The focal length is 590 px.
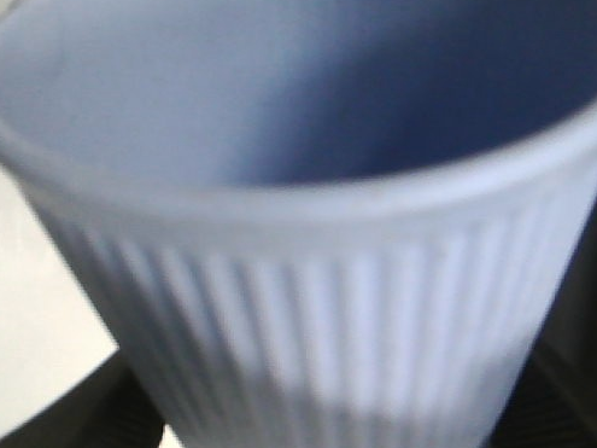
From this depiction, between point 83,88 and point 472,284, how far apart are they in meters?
0.068

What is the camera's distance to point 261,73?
4.66 inches

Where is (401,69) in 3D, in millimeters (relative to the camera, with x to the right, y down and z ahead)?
(20, -30, 114)

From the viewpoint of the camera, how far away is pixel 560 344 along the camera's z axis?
0.320 meters

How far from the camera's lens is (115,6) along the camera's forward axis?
0.323 feet

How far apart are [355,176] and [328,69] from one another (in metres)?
0.024

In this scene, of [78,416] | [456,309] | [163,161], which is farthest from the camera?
[163,161]

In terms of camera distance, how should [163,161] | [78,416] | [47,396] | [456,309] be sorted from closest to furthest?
[456,309], [78,416], [163,161], [47,396]

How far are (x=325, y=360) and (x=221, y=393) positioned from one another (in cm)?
1.6

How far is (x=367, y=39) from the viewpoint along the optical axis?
0.114 meters

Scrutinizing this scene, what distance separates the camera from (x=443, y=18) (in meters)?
0.104

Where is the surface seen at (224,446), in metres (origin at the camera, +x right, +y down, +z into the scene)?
(-0.010, 0.031, 0.084)

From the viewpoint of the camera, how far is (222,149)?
12.1 centimetres

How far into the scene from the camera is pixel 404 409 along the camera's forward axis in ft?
0.242

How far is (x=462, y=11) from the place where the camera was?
10.1cm

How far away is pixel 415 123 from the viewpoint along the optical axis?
0.387 feet

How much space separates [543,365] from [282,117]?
0.226 ft

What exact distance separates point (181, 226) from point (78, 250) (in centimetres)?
1.8

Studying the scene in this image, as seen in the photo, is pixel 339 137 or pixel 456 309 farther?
pixel 339 137

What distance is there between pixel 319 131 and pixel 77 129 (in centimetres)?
5.1

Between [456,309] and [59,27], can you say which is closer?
[456,309]

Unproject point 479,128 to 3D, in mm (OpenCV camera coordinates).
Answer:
(33, -17, 105)

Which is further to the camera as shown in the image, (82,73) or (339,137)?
(339,137)
